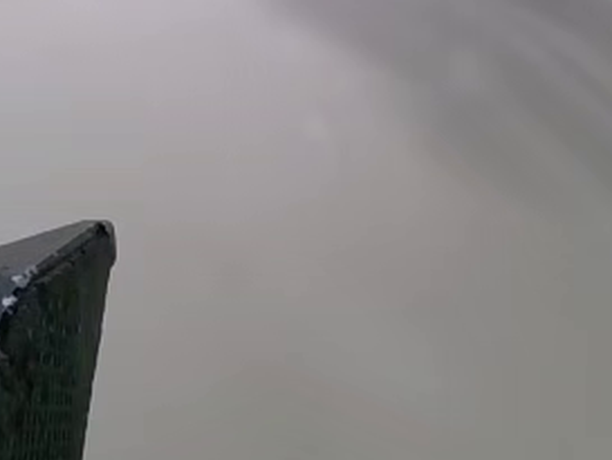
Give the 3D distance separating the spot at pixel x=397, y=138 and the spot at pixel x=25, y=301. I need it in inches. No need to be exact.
About 7 in apart.
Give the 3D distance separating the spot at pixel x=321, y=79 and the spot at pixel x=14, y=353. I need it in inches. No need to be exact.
About 8 in apart.
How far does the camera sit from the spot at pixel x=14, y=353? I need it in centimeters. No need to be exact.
Estimated at 7 cm.
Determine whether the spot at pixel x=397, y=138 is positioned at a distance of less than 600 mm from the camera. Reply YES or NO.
YES.
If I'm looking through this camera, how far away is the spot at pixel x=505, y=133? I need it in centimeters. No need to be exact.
Around 26 cm.
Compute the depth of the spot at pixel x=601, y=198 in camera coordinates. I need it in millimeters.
It's roughly 248 mm from the lens.
